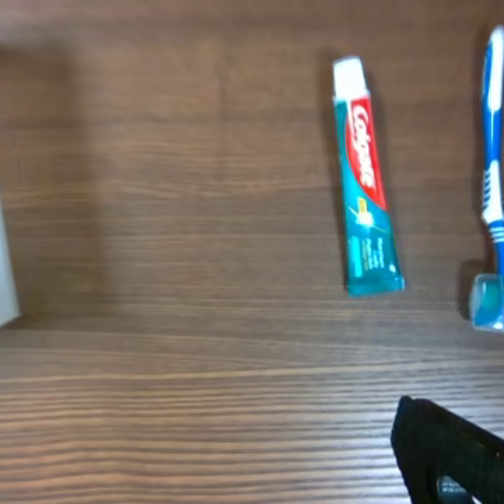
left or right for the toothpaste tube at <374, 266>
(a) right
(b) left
a
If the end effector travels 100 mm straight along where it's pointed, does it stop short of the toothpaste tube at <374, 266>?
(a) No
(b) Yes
b
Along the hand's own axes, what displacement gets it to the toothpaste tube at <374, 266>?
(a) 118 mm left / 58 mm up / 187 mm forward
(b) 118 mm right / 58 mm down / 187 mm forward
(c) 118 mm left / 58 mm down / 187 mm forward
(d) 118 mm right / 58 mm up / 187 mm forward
b
